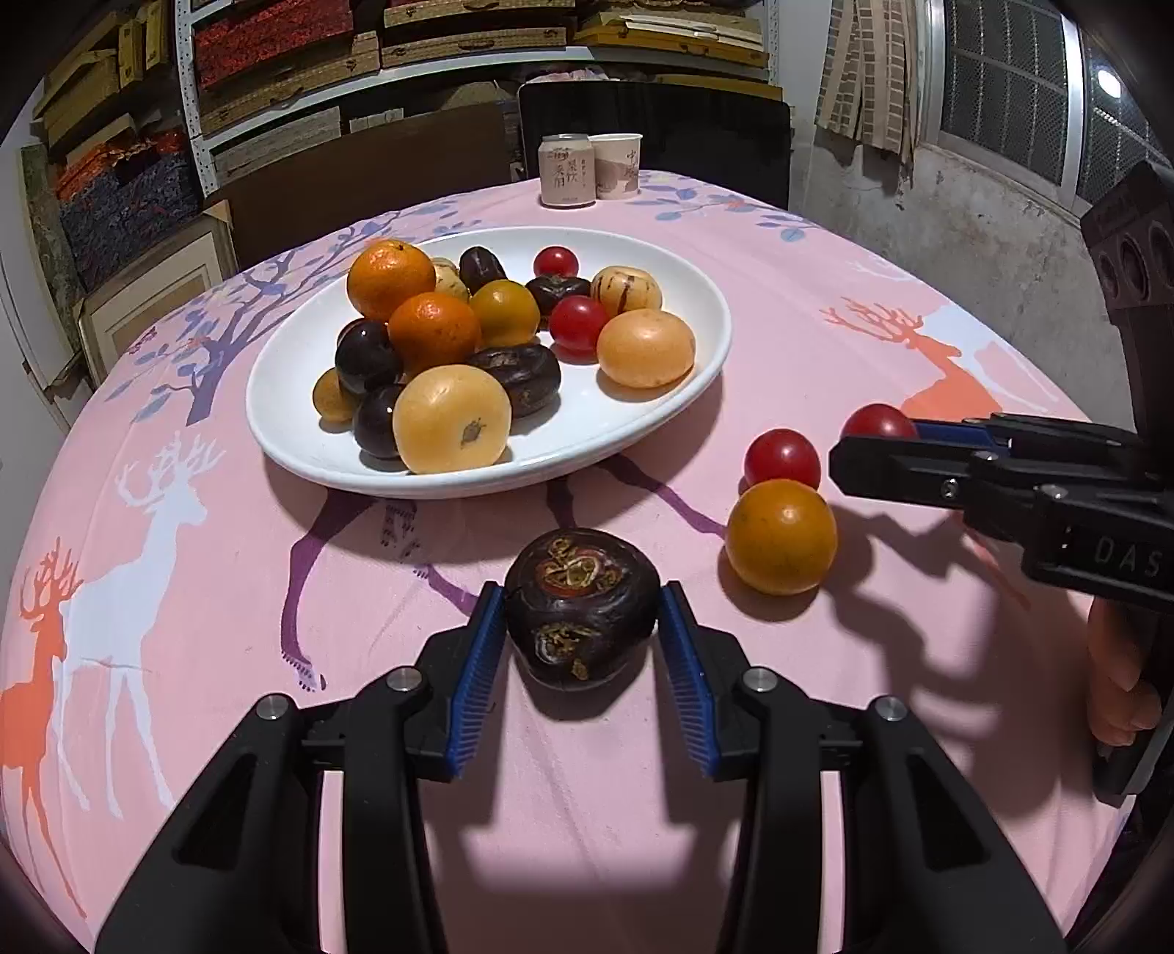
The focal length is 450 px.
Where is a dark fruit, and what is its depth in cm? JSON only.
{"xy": [582, 607], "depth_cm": 10.8}
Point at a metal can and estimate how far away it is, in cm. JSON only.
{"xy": [567, 171], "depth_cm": 41.9}
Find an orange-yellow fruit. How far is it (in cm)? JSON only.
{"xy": [782, 538], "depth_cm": 12.2}
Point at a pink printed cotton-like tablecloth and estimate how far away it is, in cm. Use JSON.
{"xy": [844, 309], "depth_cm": 27.8}
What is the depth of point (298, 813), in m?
0.048
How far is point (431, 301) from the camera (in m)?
0.183
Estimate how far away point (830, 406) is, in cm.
20.6
